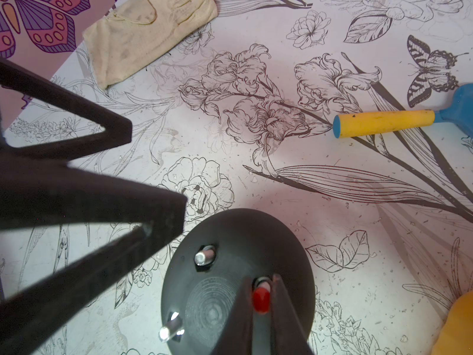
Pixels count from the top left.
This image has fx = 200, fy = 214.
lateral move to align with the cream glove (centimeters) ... left: 20
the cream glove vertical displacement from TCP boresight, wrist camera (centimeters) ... up: 14
